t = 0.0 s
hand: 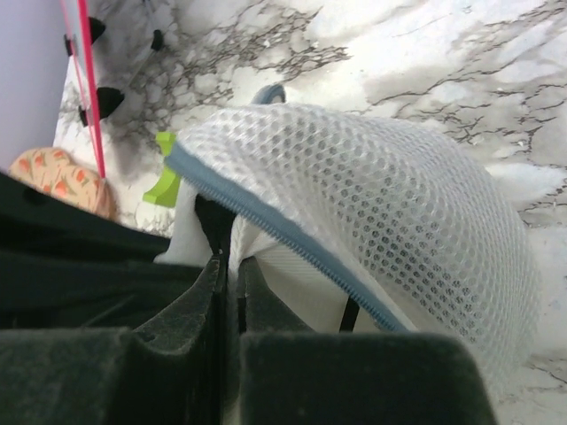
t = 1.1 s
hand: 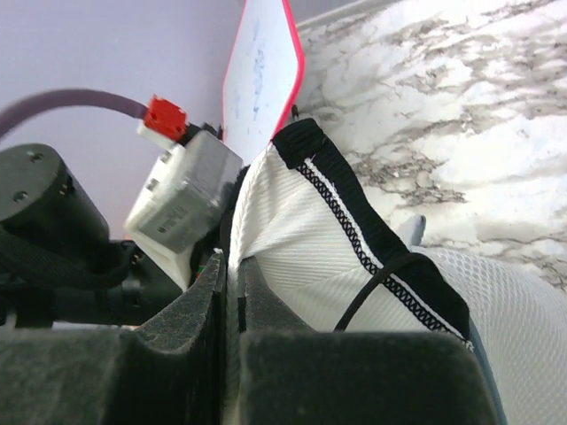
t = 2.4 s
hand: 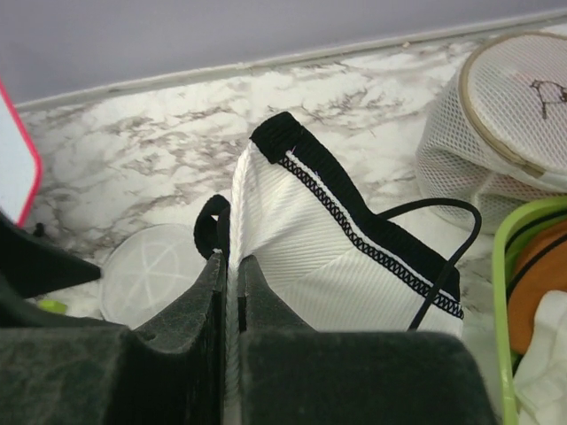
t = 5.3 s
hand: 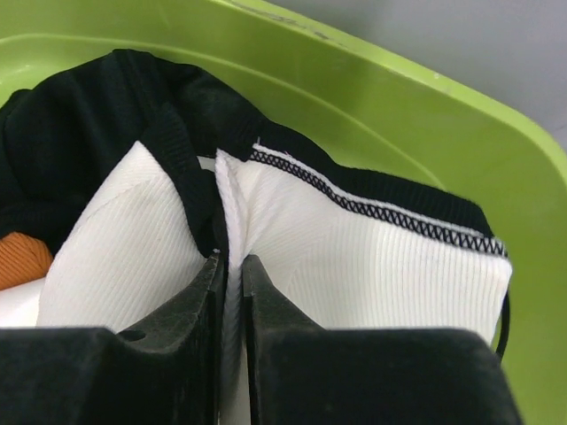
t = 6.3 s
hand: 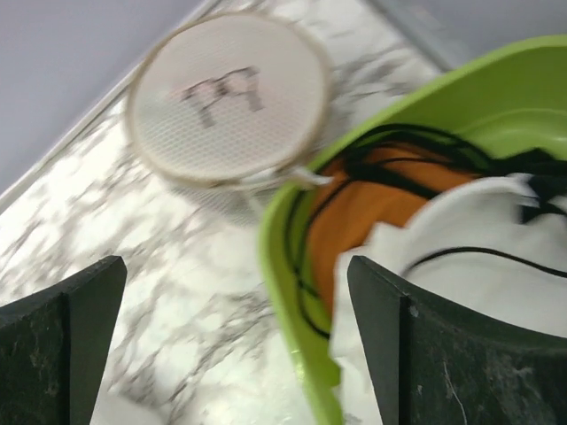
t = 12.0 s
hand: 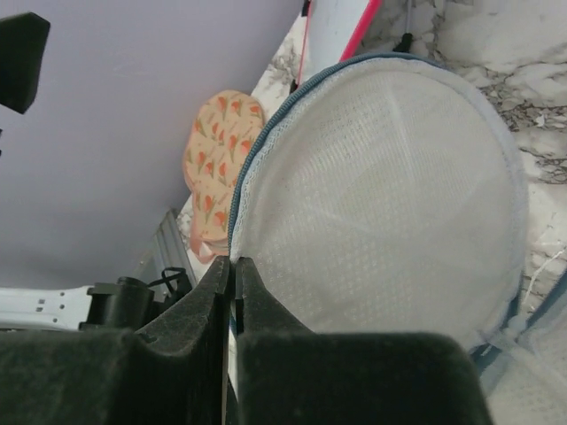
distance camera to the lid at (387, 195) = 6 inches.
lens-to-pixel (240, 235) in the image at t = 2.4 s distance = 5 inches.
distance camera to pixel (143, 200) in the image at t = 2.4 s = 22 inches.
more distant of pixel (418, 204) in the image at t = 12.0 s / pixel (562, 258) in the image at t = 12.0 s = Pixel (562, 258) in the image at t = 12.0 s.
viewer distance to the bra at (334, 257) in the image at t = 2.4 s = 6 inches.
